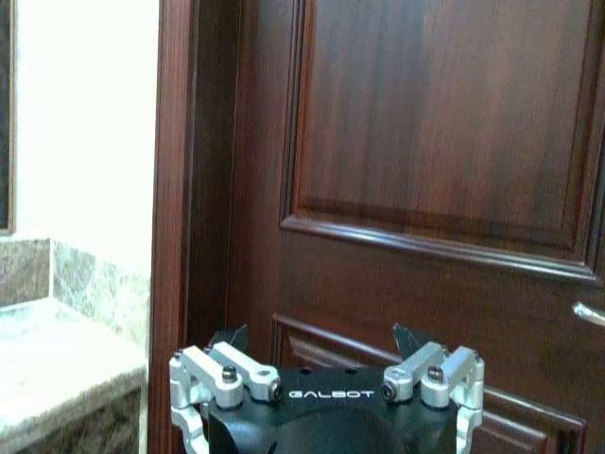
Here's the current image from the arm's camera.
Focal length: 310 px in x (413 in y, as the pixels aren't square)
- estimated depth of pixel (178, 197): 52.7 cm
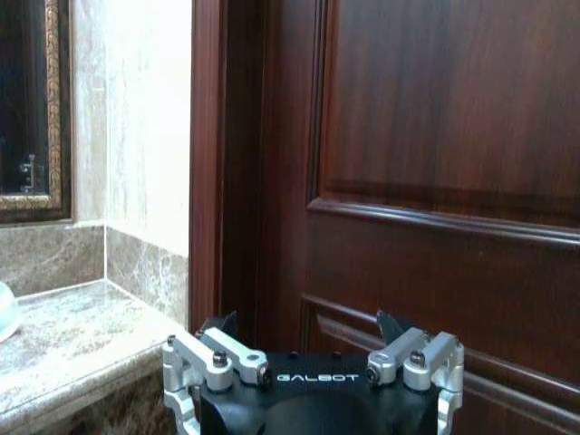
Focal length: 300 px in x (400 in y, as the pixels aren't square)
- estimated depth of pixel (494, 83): 39.4 cm
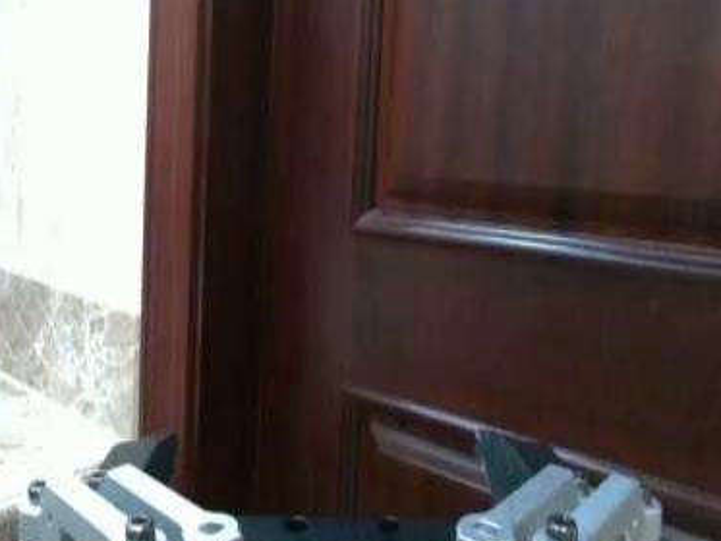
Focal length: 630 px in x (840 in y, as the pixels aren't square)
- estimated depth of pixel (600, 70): 54.3 cm
